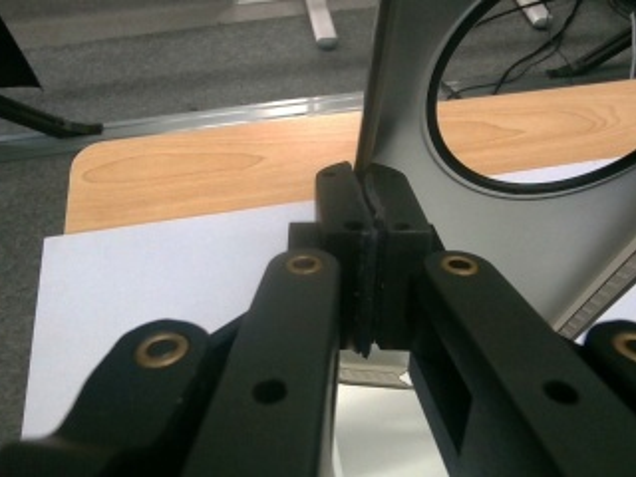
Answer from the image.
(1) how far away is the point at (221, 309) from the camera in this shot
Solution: about 26.3 cm
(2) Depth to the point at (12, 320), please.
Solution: about 94.3 cm
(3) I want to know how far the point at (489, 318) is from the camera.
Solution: about 6.6 cm
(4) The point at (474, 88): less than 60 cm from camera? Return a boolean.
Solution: false
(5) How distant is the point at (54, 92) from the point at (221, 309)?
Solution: about 129.7 cm
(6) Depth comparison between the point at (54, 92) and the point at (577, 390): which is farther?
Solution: the point at (54, 92)
